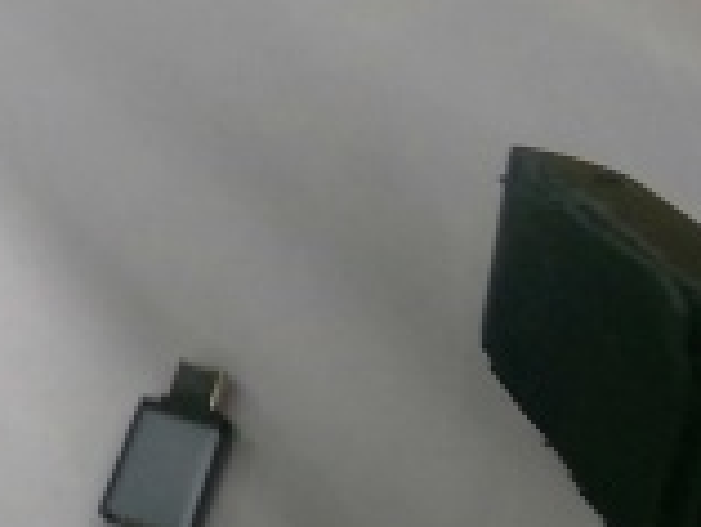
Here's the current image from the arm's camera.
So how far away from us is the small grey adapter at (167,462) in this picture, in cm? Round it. I'd estimate 14 cm.
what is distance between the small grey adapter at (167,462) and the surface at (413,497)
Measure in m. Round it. Best guess: 0.03 m.
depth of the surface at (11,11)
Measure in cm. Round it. Its depth is about 19 cm.
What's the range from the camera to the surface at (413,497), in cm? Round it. Somewhere near 14 cm.
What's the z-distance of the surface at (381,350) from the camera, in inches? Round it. 6 in from the camera.
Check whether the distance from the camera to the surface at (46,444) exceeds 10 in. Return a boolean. False
